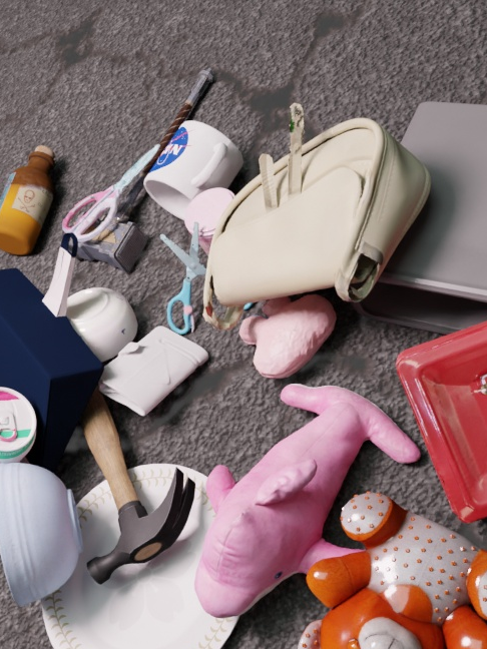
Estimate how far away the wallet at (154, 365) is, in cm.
104.3
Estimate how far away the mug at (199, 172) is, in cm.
112.4
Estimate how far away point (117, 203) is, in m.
1.201
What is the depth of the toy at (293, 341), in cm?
99.9
